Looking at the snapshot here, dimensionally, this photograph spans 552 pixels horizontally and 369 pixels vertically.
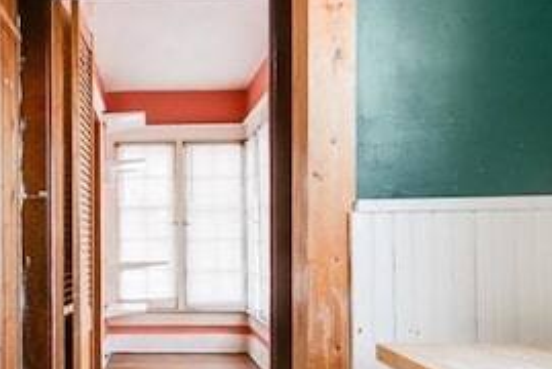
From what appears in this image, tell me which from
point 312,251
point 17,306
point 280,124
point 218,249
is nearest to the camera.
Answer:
point 312,251

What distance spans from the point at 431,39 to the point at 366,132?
0.91 ft

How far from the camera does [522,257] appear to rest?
66.9 inches

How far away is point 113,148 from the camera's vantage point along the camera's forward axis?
21.7ft

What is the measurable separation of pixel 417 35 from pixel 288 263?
92 cm

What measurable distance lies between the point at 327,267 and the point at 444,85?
21.2 inches

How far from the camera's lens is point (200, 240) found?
678 centimetres

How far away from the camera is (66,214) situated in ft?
7.48

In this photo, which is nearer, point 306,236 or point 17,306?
point 306,236

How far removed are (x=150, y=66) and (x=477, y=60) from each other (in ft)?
14.4

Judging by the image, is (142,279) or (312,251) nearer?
(312,251)

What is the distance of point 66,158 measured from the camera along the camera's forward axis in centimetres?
230

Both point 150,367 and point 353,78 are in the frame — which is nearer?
point 353,78

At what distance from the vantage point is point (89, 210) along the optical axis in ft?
9.56

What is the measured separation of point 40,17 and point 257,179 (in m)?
4.30

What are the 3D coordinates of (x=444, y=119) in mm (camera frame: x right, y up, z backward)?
(392, 148, -1719)

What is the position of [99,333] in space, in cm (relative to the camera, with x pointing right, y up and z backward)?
(-119, -100, -402)

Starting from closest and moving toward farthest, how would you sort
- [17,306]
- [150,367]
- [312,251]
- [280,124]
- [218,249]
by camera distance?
1. [312,251]
2. [17,306]
3. [280,124]
4. [150,367]
5. [218,249]

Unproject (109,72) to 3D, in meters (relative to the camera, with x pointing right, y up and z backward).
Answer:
(-1.56, 1.04, -5.79)

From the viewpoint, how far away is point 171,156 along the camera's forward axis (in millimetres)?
6724

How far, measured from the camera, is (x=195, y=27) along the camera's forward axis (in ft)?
15.6

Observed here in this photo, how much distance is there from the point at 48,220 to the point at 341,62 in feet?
3.67

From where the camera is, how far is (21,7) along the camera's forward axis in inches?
84.4
